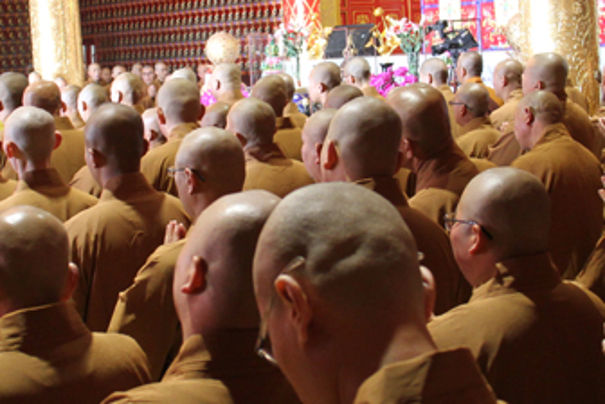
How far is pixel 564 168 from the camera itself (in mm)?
4548

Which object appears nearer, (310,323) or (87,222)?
(310,323)

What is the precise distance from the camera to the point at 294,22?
1505 cm

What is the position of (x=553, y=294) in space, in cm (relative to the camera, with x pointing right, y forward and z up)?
(54, 260, -20)

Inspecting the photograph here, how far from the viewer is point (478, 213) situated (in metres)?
2.65

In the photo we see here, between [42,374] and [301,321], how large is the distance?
0.98 m

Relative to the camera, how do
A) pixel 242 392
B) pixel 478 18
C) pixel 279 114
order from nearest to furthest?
pixel 242 392 < pixel 279 114 < pixel 478 18

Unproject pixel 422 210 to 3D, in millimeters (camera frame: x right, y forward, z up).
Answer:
(399, 4029, -26)

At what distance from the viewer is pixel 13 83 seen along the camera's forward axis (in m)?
6.72

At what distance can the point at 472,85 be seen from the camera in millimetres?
6008

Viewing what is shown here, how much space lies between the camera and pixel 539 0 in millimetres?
7900

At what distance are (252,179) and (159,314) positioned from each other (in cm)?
142

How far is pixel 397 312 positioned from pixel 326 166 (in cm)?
242

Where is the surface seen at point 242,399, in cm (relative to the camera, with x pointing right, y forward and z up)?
(-9, 190, -31)

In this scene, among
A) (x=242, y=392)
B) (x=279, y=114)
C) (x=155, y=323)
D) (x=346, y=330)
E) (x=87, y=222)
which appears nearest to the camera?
(x=346, y=330)

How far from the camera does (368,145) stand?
3677mm

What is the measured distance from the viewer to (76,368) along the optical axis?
7.63 feet

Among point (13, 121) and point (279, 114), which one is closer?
point (13, 121)

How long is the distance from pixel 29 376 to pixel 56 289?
0.18 meters

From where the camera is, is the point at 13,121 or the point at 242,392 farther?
the point at 13,121

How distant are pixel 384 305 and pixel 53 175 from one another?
3.22 metres

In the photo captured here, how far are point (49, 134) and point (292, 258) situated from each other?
3.09m

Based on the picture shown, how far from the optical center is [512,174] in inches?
105
